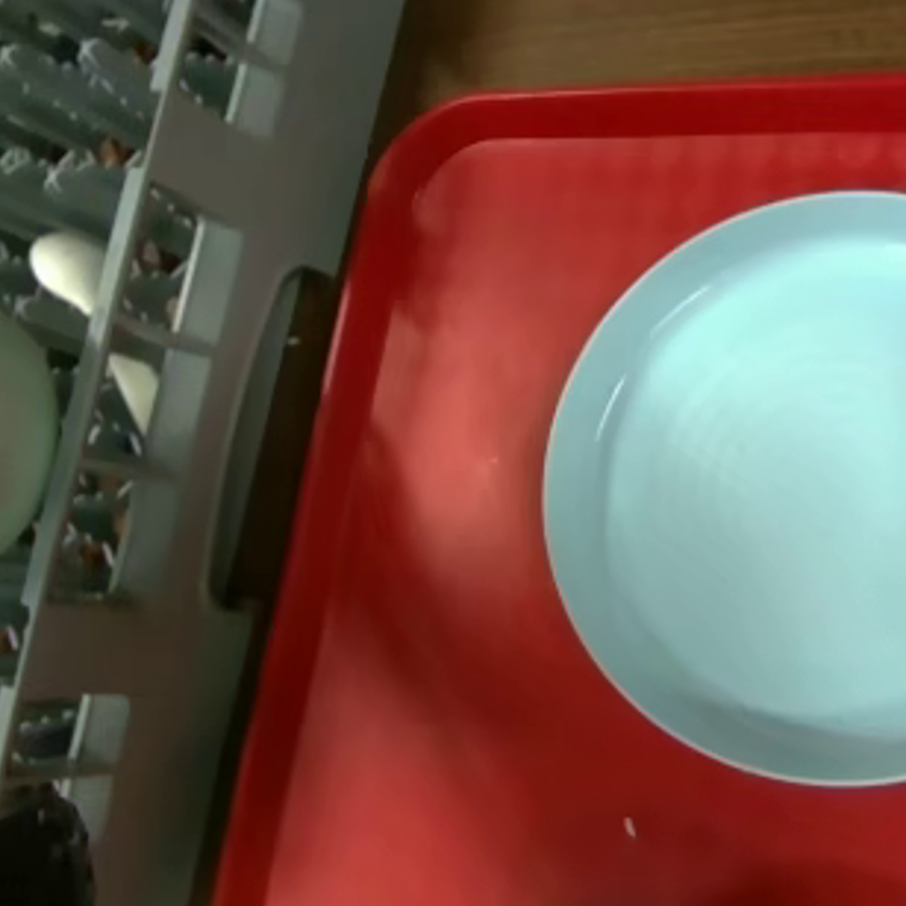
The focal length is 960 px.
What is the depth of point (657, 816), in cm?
32.1
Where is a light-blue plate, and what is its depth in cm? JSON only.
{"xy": [854, 472], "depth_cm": 30.7}
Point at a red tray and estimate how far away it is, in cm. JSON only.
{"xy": [501, 857], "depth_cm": 34.3}
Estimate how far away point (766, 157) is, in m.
0.336
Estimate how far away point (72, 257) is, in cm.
45.4
